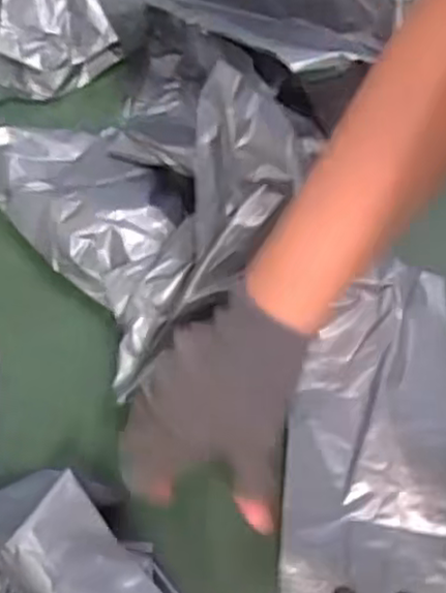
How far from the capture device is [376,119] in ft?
1.281

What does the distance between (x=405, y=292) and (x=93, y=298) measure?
0.830 feet

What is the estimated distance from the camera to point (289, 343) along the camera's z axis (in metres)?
0.415

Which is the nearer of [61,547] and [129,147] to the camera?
[61,547]

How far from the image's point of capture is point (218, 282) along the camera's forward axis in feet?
1.728

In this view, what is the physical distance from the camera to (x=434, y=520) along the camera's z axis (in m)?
0.555

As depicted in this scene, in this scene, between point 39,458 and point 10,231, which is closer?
point 39,458

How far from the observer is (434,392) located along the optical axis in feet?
1.949

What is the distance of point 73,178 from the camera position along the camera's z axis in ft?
2.119

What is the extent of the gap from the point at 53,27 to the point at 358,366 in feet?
1.337

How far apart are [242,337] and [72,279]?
223 millimetres

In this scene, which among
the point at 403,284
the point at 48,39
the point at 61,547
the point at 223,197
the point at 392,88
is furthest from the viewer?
the point at 48,39

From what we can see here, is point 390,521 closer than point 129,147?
Yes

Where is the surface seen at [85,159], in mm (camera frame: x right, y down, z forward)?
(-118, -114, 658)

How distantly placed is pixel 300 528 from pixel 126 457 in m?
0.166

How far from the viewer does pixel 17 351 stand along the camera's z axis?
599mm

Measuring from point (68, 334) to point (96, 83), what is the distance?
0.835ft

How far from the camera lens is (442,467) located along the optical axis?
1.850ft

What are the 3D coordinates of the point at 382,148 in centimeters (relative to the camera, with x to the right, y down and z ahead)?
(8.1, -7.3, 39.1)

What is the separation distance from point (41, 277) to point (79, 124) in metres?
0.163

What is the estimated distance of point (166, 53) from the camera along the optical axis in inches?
27.75

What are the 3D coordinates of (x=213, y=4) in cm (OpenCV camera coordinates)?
(-0.8, -25.7, 71.1)

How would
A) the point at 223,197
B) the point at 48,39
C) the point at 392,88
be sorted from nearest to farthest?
the point at 392,88
the point at 223,197
the point at 48,39
